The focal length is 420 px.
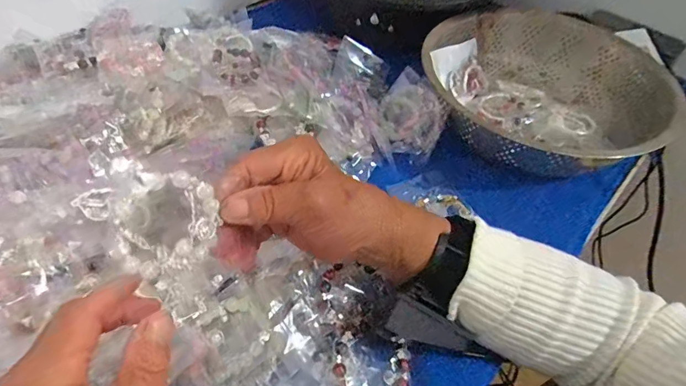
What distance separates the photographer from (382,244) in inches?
11.47

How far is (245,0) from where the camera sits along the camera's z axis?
0.659 metres

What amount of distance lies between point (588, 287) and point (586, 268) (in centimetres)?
1.7

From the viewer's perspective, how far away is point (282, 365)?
0.998 ft

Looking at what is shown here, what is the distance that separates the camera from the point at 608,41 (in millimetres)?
527

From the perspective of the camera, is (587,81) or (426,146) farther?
(587,81)

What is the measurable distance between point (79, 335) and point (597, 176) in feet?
1.468

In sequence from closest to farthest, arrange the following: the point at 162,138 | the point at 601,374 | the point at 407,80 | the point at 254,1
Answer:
1. the point at 601,374
2. the point at 162,138
3. the point at 407,80
4. the point at 254,1

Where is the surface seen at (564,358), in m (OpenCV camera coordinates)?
(0.159, 0.118, 0.303)

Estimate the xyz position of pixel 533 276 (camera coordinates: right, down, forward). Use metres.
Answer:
(0.136, 0.059, 0.301)

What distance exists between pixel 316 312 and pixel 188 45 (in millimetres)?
351

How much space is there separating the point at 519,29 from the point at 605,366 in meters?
0.428

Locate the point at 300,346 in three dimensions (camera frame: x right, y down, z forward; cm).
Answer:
(-3.1, 11.1, 30.7)

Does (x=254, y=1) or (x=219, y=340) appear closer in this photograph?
(x=219, y=340)

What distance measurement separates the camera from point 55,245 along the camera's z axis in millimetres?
320

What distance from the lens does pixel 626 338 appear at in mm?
290

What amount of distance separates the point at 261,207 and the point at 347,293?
0.120 metres

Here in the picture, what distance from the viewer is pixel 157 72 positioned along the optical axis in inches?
17.02

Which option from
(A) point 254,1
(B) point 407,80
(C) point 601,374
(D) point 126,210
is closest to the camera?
(D) point 126,210

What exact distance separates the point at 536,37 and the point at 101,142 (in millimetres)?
535

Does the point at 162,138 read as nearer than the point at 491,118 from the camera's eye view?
Yes

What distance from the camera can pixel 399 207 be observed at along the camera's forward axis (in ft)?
0.974

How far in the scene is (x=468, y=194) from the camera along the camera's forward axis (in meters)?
0.464
